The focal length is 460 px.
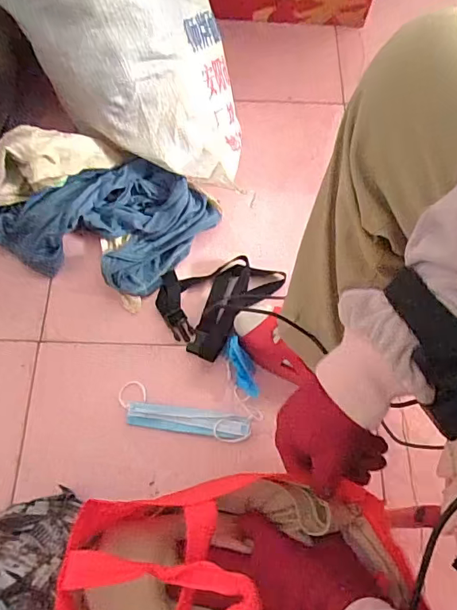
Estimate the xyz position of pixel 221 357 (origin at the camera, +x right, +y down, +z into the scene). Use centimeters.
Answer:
(-1.0, 8.0, 68.3)

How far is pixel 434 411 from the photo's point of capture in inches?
12.04

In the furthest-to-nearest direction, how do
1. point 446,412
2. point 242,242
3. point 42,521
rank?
point 242,242 → point 42,521 → point 446,412

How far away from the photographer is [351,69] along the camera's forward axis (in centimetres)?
112.7

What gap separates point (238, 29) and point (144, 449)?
910 mm

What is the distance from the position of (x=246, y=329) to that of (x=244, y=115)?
0.447 meters

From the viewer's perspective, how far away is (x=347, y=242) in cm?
43.4

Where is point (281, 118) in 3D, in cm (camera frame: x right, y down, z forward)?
(9.9, -34.8, 89.3)

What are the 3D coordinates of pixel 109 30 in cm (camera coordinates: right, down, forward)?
(-15.0, -34.3, 60.0)

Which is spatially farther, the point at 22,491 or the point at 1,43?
the point at 1,43

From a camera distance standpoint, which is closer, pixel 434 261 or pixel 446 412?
pixel 434 261

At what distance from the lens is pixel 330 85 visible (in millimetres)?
1140

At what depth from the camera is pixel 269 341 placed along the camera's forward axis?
65.7 cm

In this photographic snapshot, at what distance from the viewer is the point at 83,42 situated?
59.9 centimetres

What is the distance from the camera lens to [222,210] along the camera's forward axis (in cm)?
78.1

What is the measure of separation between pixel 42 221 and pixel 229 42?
2.106 ft

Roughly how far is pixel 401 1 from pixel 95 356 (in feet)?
3.924

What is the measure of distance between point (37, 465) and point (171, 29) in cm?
61.6

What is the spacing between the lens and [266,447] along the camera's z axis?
0.629 metres

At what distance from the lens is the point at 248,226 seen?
2.603 feet

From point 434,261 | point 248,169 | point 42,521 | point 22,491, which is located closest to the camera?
point 434,261

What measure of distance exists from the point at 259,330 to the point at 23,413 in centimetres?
35.6

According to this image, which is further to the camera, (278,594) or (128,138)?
(128,138)
